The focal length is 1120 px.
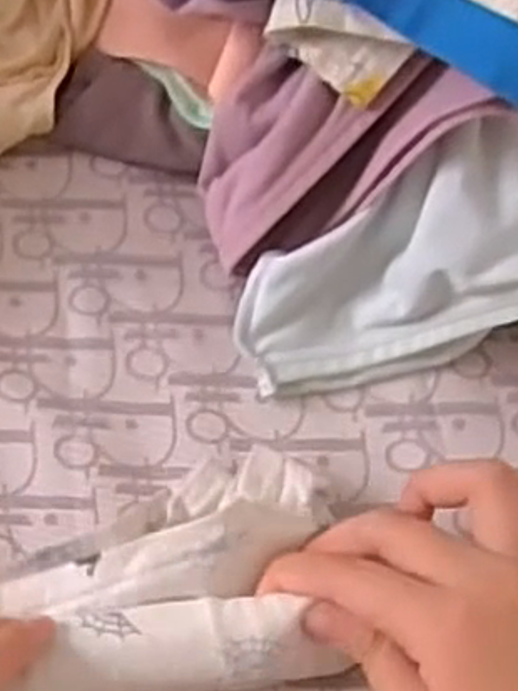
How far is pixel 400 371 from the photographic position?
0.437 metres

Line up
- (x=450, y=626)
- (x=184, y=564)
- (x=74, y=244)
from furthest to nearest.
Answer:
1. (x=74, y=244)
2. (x=184, y=564)
3. (x=450, y=626)

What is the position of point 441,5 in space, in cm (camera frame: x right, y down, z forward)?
(6.0, -11.2, 38.8)

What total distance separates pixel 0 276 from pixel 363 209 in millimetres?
145

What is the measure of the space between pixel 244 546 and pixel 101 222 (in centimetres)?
15.1

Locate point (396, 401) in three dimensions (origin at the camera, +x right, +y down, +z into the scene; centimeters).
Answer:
(5.3, 2.2, 43.6)

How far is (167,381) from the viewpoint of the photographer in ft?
1.412

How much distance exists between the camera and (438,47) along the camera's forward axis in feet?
1.280

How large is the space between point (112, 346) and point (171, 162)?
3.32 inches

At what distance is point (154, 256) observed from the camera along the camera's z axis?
45.1cm

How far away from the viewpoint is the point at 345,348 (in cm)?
44.0

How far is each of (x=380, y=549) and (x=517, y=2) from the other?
184mm

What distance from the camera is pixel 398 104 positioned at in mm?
412

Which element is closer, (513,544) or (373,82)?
(513,544)

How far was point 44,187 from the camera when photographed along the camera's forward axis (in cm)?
46.3

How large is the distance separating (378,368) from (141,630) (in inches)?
5.51

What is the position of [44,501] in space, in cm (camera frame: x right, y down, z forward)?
(-7.9, 5.7, 40.3)

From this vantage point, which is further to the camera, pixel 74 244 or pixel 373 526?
pixel 74 244

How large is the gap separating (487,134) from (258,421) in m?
0.133

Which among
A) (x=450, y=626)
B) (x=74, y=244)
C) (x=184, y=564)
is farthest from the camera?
(x=74, y=244)

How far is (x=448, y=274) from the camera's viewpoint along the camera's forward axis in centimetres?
40.9

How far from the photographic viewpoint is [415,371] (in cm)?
43.8
